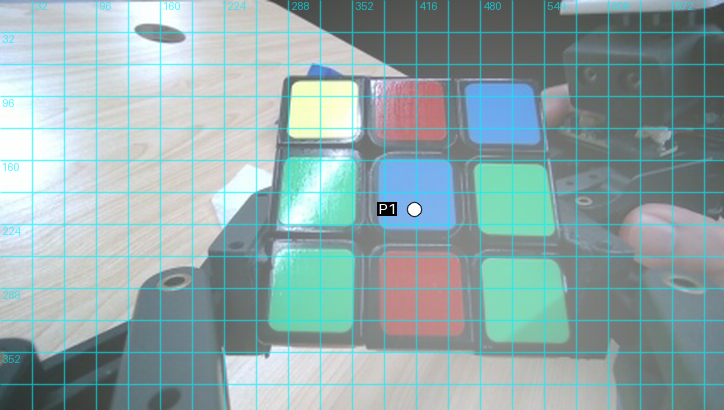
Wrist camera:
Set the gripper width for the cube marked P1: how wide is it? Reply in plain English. It's about 6.1 cm across.
